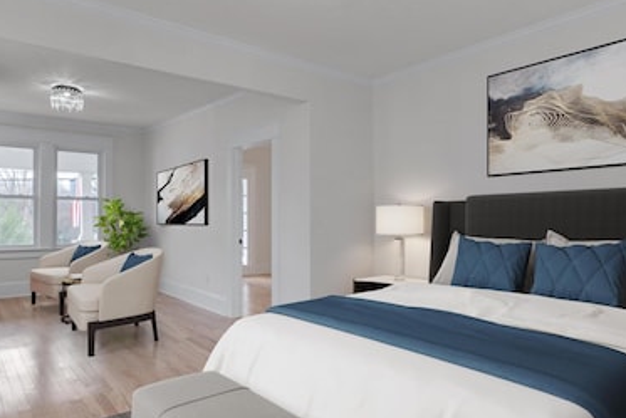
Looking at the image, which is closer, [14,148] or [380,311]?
[380,311]

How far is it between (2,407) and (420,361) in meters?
2.56

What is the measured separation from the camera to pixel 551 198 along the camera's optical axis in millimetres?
3416

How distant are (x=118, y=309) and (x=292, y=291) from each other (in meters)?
1.65

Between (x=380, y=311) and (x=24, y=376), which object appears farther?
(x=24, y=376)

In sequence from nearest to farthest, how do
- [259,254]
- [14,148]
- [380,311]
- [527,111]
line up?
[380,311]
[527,111]
[14,148]
[259,254]

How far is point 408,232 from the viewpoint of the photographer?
13.3 feet

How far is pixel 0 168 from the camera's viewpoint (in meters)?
5.98

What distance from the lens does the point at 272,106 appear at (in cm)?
478

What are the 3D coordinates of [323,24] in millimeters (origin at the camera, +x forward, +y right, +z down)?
(3432, 52, -1370)

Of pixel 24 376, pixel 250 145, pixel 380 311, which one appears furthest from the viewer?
pixel 250 145

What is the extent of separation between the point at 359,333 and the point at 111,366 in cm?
232

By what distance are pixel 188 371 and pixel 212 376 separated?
1.45 metres

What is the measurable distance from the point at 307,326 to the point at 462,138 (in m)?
2.60

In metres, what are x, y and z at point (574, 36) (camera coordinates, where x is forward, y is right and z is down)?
(3.49, 1.82, -1.22)

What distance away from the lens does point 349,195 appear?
15.1 feet

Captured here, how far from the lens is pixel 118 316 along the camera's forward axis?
12.5 ft

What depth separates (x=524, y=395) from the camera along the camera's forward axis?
4.74 feet

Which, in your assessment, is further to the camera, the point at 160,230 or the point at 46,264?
the point at 160,230

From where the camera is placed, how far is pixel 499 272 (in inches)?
121

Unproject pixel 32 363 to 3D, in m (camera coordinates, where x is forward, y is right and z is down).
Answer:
(3.35, -2.24, 1.23)

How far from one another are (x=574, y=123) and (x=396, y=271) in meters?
1.88

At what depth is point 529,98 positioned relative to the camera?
145 inches
